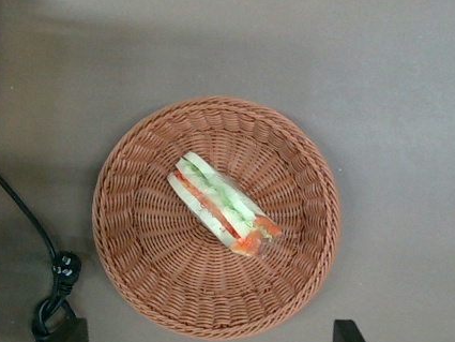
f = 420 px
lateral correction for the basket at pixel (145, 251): 115 mm to the left
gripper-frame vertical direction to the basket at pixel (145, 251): down
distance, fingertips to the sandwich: 294 mm
